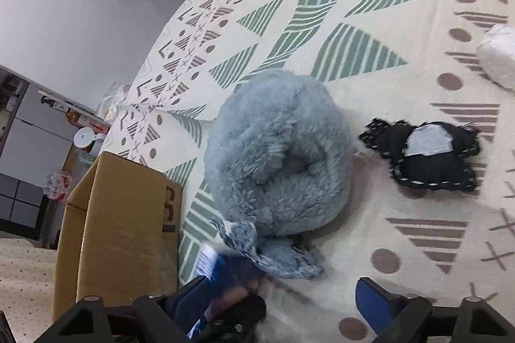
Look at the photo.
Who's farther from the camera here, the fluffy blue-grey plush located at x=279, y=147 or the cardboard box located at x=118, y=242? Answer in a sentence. Looking at the fluffy blue-grey plush located at x=279, y=147 and the cardboard box located at x=118, y=242, the one further back is the cardboard box.
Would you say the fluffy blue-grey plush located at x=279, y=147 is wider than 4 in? no
